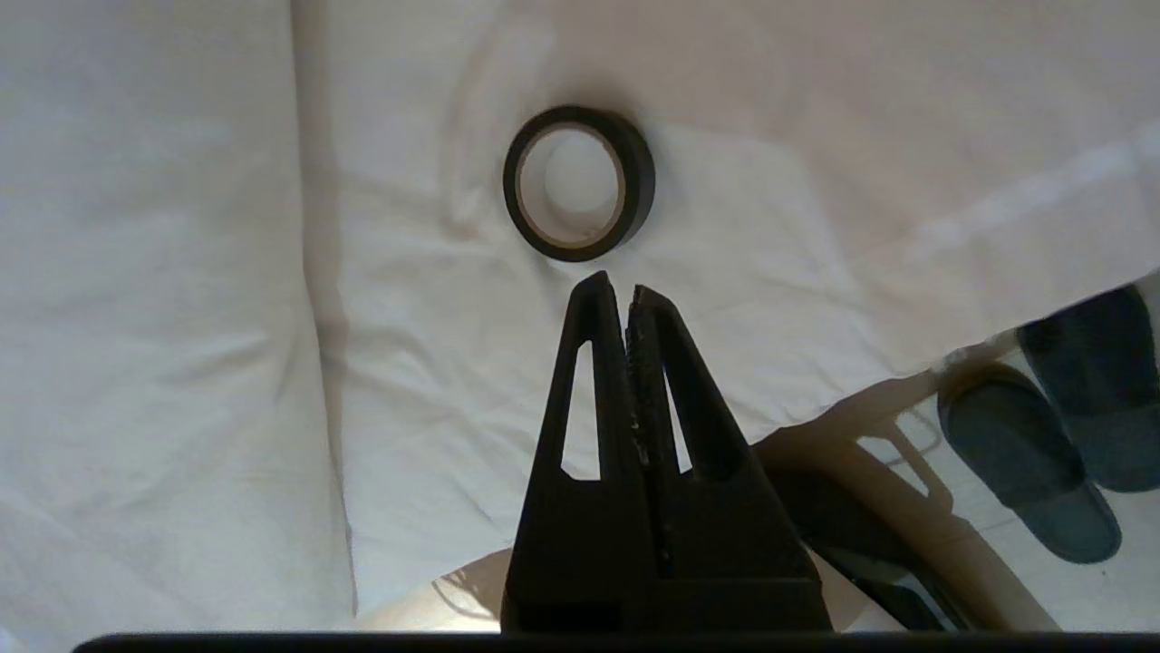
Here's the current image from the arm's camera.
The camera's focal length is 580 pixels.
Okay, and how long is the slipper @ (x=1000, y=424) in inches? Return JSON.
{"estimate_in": 9.9}
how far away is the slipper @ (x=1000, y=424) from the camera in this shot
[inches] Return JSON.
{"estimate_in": 24.8}
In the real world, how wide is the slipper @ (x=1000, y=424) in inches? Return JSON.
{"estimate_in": 3.8}
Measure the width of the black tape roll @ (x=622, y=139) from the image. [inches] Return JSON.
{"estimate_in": 2.4}
